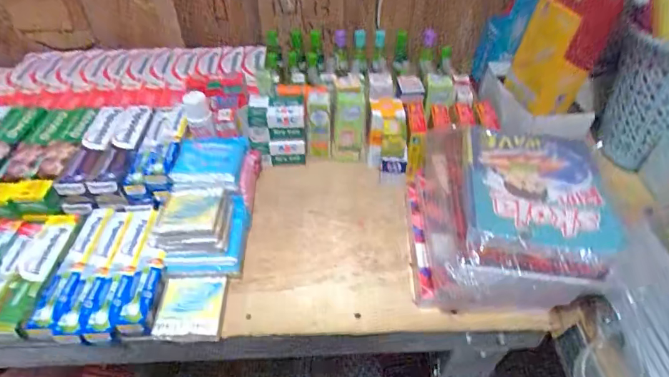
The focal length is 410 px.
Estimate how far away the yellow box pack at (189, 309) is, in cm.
50.2
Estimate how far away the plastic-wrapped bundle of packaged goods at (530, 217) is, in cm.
54.0
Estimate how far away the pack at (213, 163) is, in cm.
60.0
